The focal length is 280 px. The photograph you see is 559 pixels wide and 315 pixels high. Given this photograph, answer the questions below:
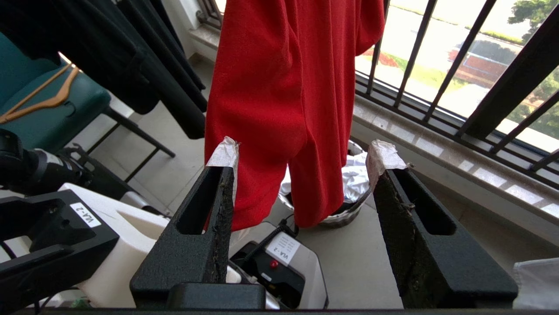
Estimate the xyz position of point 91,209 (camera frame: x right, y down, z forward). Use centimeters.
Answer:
(-18.9, 5.1, 28.3)

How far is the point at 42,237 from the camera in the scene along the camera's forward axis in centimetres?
25.9

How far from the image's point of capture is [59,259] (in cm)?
22.0

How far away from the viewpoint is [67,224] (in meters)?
0.263

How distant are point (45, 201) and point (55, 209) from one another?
0.012 meters

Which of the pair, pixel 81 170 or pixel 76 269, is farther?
pixel 81 170

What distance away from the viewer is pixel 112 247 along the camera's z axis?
25.8 cm

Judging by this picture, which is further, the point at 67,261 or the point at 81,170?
the point at 81,170

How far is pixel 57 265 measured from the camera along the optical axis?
0.721 ft

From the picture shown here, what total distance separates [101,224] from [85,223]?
0.013 metres

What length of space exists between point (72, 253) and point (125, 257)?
42 millimetres

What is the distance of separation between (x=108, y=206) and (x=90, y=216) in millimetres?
60

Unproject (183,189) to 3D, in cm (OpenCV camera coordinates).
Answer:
(-50.3, 16.0, 149.2)

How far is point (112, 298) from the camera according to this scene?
0.253 metres

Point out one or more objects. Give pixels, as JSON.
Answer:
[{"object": "green chair", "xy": [87, 100]}, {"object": "garment", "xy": [270, 87]}, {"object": "basket", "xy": [344, 215]}]

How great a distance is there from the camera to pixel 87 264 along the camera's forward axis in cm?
24.2

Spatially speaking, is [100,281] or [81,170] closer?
[100,281]

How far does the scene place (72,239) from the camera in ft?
0.836
